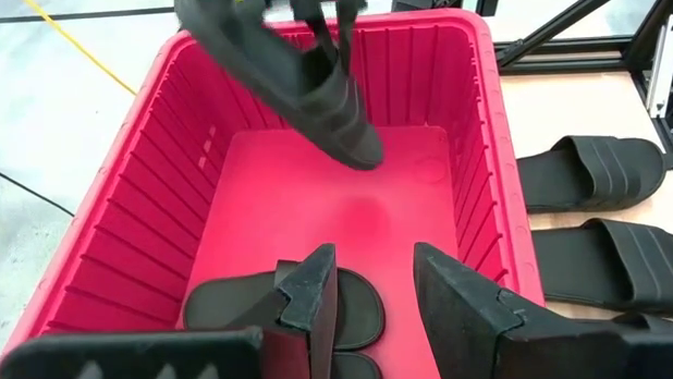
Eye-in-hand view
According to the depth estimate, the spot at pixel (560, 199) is 48.6 cm from the camera.
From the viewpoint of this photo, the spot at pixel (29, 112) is 232.4 cm away.
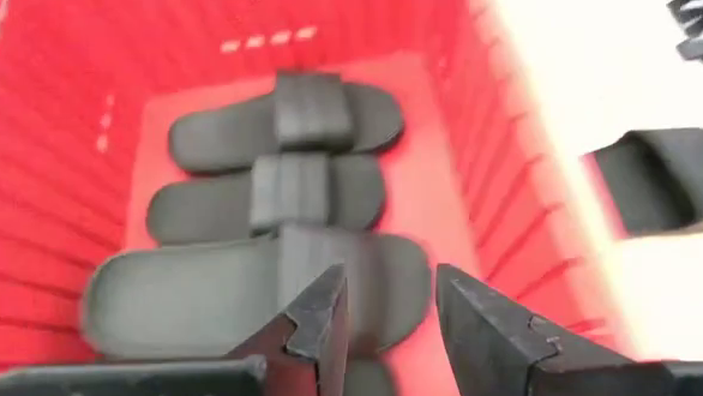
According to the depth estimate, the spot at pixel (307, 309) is 7.6 cm from the camera.
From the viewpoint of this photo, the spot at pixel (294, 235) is 31.0 cm away.
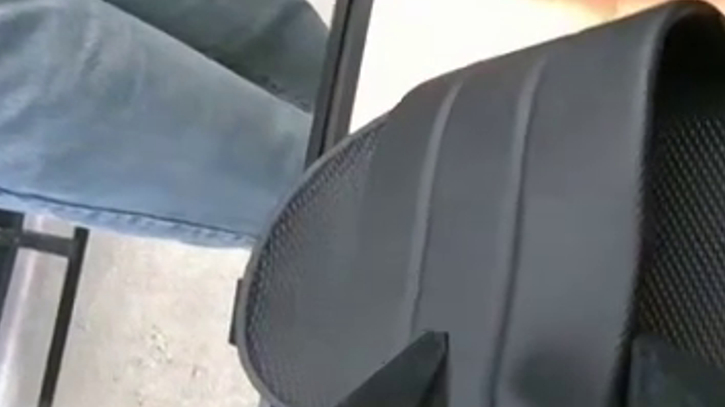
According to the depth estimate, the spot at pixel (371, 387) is 8.1 cm from the camera.
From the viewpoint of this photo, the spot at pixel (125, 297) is 176.8 cm away.
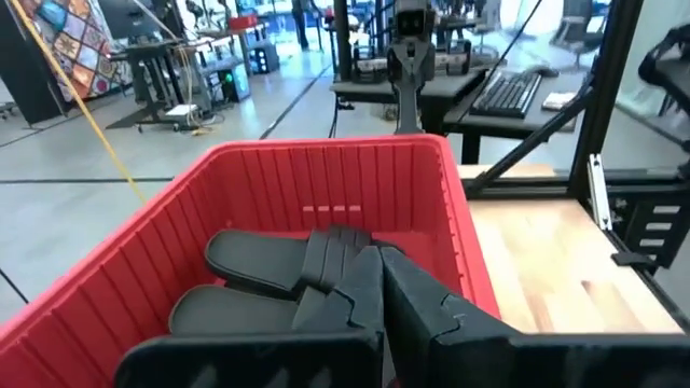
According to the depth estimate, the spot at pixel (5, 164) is 390.9 cm from the camera.
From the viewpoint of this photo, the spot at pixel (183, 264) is 53.7 cm away.
